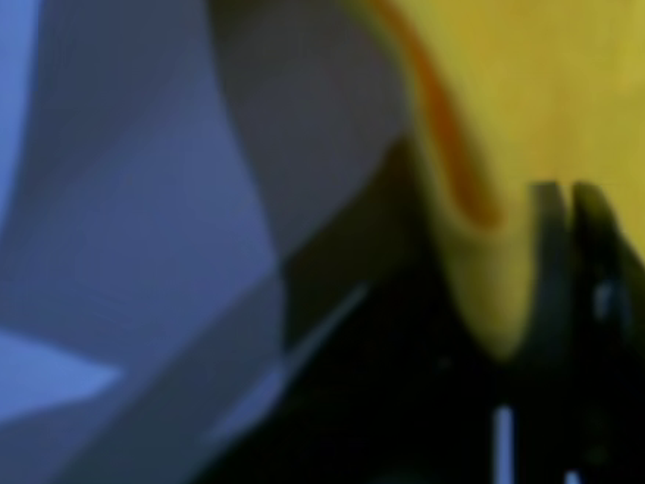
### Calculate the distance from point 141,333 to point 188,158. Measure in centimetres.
2.1 centimetres

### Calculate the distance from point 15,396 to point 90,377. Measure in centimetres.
0.7 centimetres

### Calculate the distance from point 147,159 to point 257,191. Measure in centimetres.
1.3 centimetres

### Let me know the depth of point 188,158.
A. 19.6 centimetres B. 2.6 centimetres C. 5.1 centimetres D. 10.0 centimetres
D

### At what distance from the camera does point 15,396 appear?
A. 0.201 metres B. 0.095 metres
B

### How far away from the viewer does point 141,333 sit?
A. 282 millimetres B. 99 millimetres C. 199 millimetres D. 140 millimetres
B

